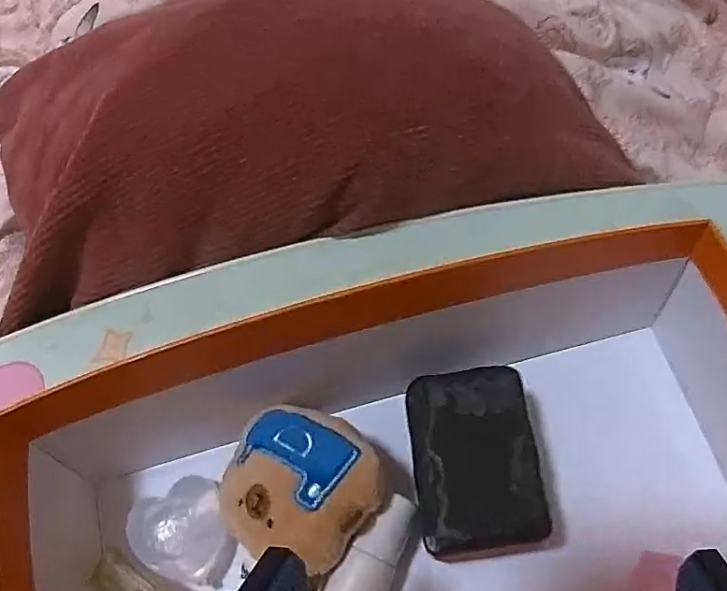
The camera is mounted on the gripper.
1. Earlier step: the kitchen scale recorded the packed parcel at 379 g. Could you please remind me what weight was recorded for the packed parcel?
379 g
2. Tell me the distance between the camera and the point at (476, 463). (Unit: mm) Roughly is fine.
164 millimeters.
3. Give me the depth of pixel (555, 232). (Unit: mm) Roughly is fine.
244 millimeters.
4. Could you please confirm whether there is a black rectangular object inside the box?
Yes, there is a black rectangular object inside the box.
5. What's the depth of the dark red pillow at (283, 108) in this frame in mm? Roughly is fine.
230 millimeters.
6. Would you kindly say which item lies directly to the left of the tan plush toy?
A clear, translucent object lies to the left of the tan plush toy.
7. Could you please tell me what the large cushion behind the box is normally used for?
It is normally used for resting the head or body on comfortably.
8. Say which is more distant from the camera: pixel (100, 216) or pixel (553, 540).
Pixel (100, 216).
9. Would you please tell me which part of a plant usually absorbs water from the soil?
The roots usually absorb water from the soil.
